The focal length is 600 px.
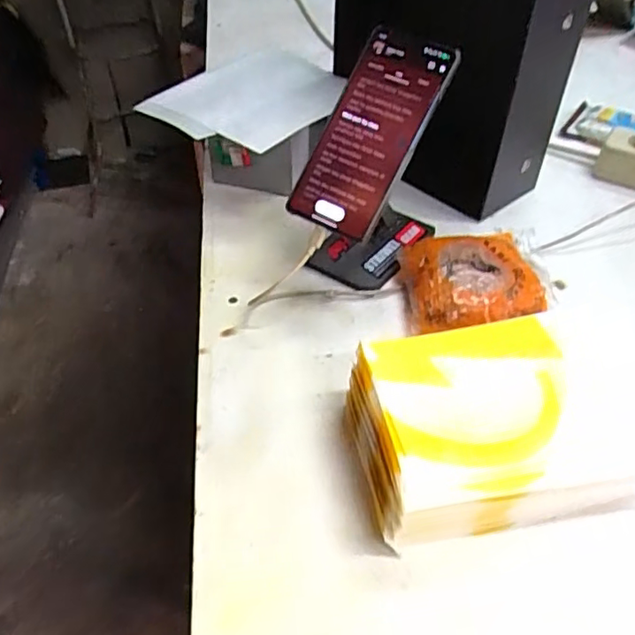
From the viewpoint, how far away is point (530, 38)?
47.9 cm

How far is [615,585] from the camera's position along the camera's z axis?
0.35 meters

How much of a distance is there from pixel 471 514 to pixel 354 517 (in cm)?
7.4

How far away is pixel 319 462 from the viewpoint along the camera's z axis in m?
0.42

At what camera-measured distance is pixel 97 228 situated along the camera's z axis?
1785 millimetres

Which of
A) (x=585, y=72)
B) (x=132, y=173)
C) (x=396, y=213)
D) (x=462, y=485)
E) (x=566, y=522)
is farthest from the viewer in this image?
(x=132, y=173)

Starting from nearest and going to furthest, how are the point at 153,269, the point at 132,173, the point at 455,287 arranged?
the point at 455,287 → the point at 153,269 → the point at 132,173

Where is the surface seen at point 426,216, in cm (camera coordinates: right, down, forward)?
(11.1, -10.3, 60.7)

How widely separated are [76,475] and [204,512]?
915 mm

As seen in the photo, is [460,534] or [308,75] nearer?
[460,534]

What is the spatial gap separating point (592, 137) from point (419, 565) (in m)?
0.57

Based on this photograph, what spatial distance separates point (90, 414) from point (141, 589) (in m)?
0.44

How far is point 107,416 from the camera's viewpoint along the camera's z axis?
51.46 inches

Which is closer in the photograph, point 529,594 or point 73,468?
point 529,594

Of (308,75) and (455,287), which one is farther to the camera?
(308,75)

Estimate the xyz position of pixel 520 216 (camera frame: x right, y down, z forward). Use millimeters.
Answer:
(213, -106, 628)

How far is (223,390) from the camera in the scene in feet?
1.50

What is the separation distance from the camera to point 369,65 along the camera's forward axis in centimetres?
46.6

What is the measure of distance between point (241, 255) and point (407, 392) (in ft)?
0.81

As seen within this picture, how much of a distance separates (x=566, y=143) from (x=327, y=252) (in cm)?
33.4

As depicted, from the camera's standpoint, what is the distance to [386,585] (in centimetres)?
35.2

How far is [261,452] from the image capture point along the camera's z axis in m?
0.42

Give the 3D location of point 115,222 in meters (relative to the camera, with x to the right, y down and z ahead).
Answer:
(-0.596, -0.280, 1.765)
